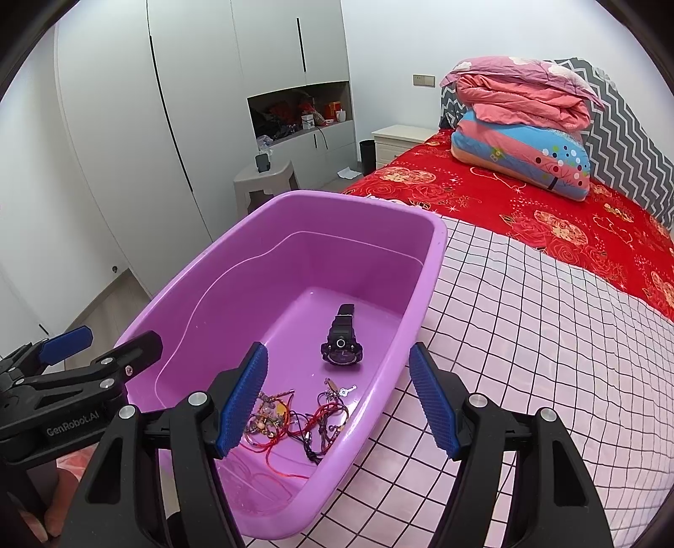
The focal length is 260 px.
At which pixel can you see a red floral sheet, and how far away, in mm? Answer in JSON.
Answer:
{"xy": [526, 202], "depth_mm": 687}

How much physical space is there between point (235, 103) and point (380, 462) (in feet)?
5.464

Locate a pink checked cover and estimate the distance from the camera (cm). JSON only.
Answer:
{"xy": [547, 337], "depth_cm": 34.2}

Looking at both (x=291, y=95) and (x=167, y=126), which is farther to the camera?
(x=291, y=95)

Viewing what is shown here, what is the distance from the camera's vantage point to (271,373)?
362 millimetres

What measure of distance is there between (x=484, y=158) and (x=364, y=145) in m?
1.301

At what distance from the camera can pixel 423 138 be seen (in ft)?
4.661

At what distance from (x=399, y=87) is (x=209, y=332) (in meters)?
2.097

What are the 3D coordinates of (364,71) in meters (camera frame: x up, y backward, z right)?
(1.754, -1.554, 0.205)

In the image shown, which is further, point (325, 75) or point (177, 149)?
point (325, 75)

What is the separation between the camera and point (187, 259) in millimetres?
1362

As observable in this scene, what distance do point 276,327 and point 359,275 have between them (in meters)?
0.162

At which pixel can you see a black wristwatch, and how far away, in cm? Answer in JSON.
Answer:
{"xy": [342, 342], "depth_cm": 32.4}

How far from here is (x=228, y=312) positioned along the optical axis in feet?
1.080

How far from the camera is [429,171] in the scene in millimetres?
864

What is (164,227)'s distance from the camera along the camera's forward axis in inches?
45.54

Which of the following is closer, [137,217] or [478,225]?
[478,225]

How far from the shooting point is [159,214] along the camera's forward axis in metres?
1.101

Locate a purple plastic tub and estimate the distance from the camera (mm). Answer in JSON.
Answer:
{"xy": [434, 248], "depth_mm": 241}

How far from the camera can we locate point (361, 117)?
75.16 inches

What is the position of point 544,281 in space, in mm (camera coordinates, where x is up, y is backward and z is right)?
(13, -430, 442)
